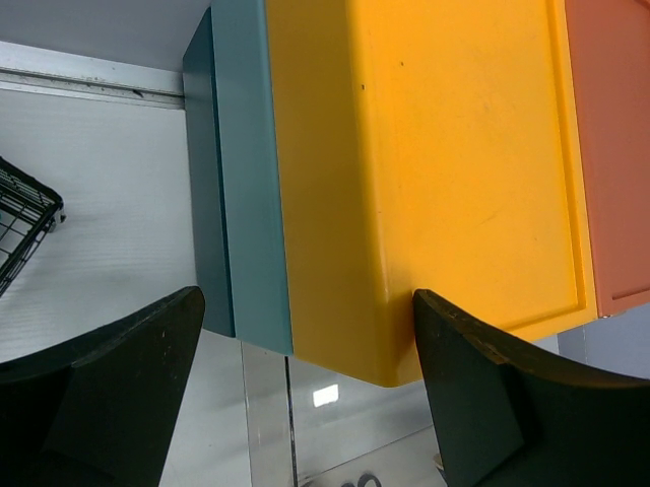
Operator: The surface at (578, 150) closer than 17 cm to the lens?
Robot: nope
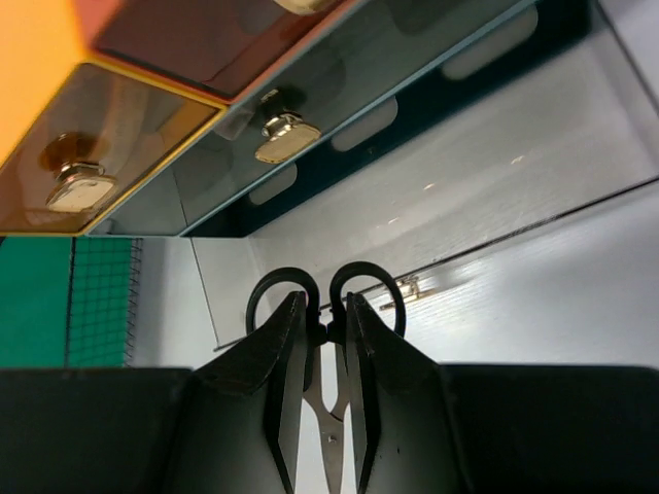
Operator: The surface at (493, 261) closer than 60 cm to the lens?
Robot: yep
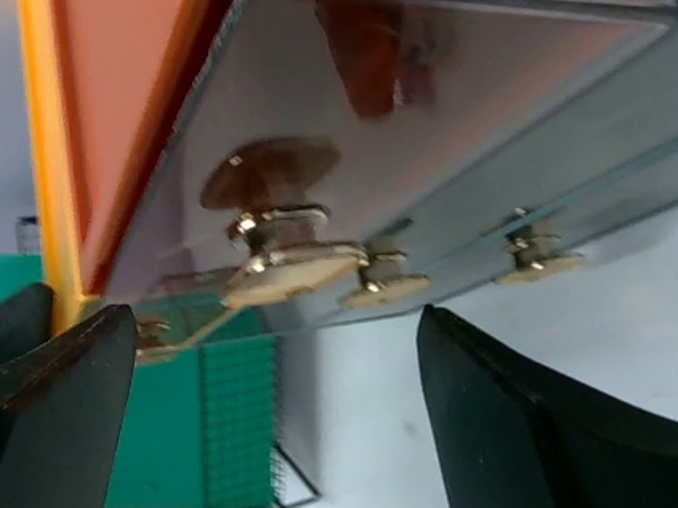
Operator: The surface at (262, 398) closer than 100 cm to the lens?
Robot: yep
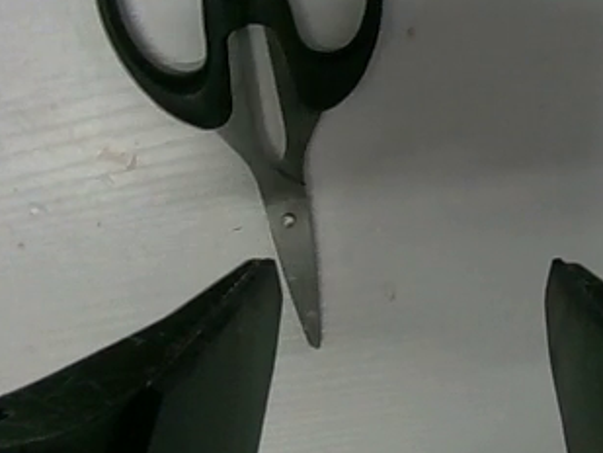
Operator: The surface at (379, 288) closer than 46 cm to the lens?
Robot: yep
